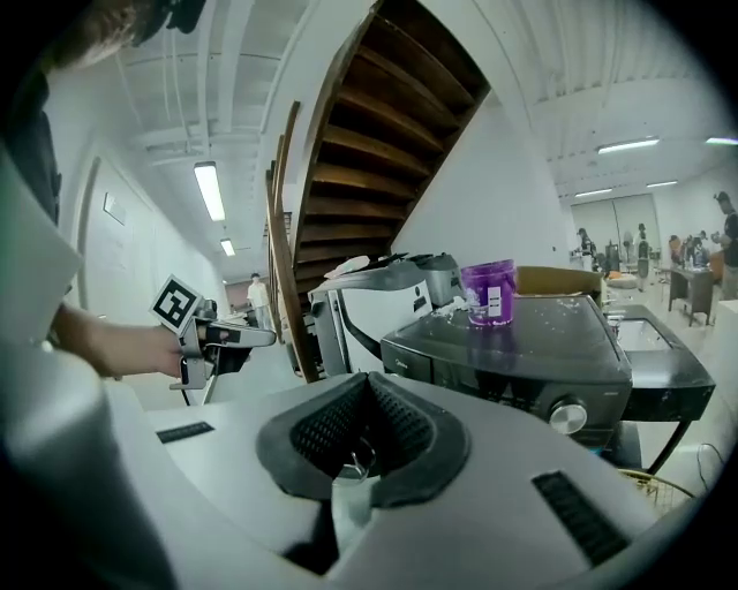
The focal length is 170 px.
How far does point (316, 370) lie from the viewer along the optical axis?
67.63 inches

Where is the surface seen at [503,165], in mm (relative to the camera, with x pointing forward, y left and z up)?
(1059, -1122, 1059)

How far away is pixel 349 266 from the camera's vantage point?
998mm

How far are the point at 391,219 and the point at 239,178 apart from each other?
1.957 metres

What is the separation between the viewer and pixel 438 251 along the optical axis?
1708 millimetres

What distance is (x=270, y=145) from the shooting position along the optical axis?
1.181 meters

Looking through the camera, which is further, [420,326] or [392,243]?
[392,243]

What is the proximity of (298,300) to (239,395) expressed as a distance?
1399mm

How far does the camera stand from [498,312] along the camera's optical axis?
1.375ft

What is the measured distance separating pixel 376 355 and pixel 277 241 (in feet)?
4.692

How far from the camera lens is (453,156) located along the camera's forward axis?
1.314 m

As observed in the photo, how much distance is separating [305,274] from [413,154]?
1616 millimetres

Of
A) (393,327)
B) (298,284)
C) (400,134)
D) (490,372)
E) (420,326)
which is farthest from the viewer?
(298,284)

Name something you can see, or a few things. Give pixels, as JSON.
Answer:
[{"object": "control knob", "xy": [564, 416]}]

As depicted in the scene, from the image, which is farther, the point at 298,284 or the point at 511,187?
the point at 298,284

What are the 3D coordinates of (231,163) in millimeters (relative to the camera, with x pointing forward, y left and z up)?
(1341, 1506, 1398)

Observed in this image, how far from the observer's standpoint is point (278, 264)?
5.076 feet

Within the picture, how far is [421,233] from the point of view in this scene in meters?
1.807
